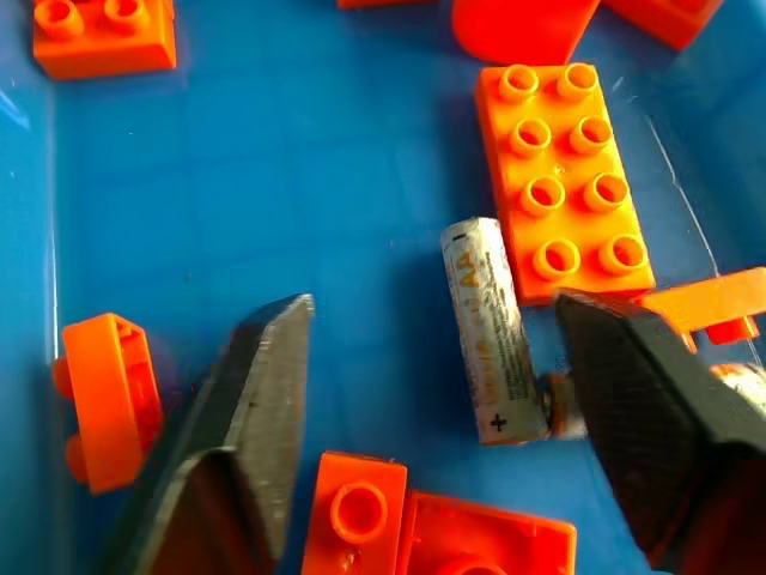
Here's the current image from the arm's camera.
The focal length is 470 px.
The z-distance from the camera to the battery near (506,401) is 94 mm.
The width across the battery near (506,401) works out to 13 mm.
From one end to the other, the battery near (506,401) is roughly 47 mm.
